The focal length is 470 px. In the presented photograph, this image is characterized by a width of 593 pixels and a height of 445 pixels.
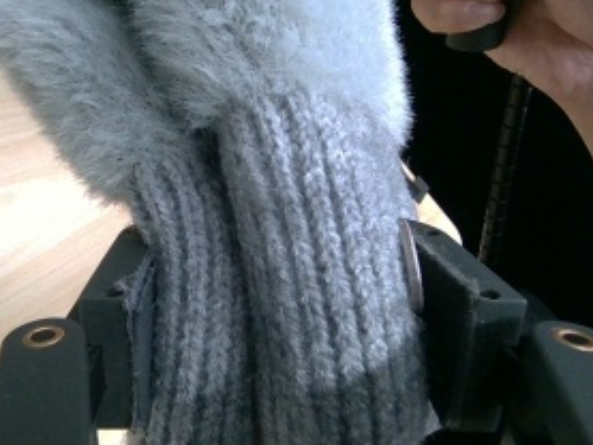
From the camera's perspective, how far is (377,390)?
2.96 inches

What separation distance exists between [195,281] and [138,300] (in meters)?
0.011

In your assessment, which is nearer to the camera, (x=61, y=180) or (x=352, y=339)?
(x=352, y=339)

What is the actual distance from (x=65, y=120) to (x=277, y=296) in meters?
0.052

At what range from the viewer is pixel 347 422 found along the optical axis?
0.243 ft

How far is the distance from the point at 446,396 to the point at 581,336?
0.86 inches

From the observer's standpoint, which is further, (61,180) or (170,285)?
(61,180)

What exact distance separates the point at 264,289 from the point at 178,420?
0.026 metres

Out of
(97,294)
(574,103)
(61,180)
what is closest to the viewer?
(97,294)

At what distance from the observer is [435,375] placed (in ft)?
0.270

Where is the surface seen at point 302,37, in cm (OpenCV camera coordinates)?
(0.1, -3.3, 8.4)

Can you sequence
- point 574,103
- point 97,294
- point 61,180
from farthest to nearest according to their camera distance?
point 61,180 → point 574,103 → point 97,294

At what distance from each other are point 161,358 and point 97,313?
1.5cm

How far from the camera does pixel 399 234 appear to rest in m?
0.086

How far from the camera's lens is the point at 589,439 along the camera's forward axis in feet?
0.170

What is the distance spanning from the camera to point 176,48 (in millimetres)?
82

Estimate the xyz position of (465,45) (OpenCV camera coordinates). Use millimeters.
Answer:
(72, -77, 211)

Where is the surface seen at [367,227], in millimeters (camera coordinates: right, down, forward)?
(12, 1, 80)

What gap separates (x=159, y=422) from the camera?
74 mm

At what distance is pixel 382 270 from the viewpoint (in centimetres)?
7.9

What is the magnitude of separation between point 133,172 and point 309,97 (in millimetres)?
35

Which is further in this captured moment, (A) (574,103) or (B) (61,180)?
(B) (61,180)

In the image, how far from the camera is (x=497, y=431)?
7.8cm
